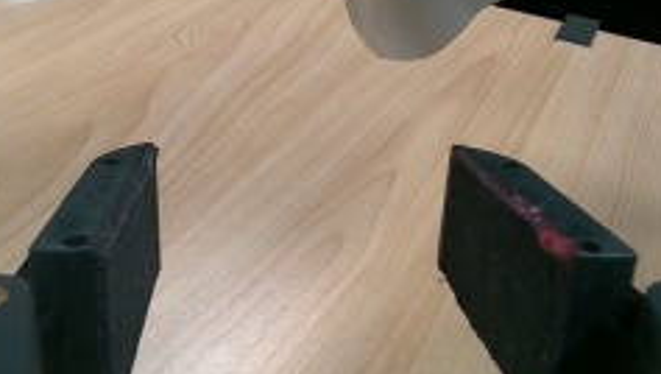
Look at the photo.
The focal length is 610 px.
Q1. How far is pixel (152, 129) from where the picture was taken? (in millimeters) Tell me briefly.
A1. Its depth is about 268 millimeters.

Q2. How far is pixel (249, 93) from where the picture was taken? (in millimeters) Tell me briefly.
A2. Its depth is about 304 millimeters.

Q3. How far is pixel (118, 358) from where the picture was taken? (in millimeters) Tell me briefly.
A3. Its depth is about 75 millimeters.

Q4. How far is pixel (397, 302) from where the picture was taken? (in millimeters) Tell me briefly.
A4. Its depth is about 206 millimeters.

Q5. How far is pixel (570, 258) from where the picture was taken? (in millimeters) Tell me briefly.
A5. Its depth is about 74 millimeters.

